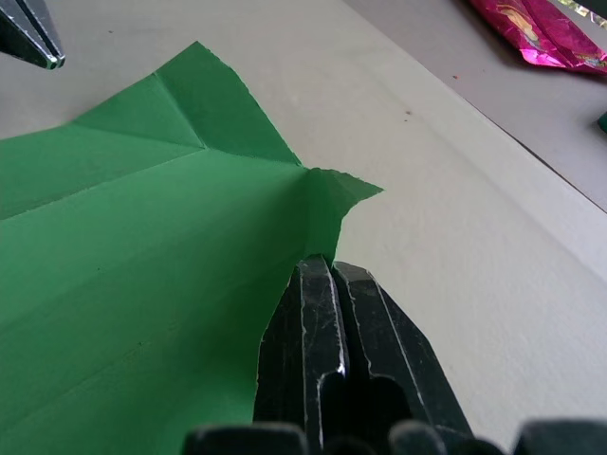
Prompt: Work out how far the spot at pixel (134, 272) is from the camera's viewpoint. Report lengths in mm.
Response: 117 mm

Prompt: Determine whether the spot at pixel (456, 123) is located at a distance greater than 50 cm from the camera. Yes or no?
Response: no

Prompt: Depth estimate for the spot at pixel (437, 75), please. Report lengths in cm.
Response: 27.4 cm

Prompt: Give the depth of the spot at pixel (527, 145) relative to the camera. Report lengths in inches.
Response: 9.8 in

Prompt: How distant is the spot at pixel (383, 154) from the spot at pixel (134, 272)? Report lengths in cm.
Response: 13.8 cm

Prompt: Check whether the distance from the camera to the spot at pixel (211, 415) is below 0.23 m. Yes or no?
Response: yes

